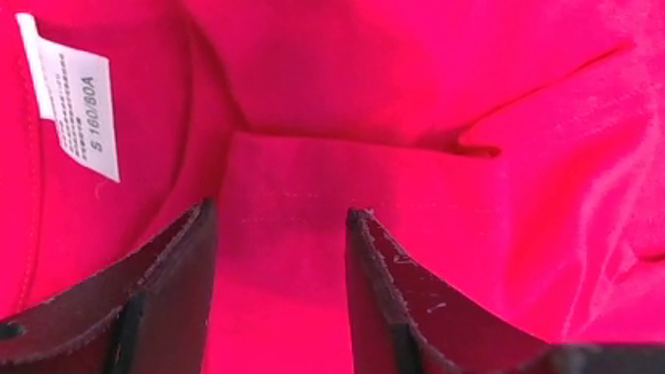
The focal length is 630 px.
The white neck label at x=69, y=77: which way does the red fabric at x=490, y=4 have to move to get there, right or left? Left.
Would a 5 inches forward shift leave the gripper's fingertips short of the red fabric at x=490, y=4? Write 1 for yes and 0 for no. 0
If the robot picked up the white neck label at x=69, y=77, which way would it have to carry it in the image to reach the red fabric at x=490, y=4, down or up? Up.
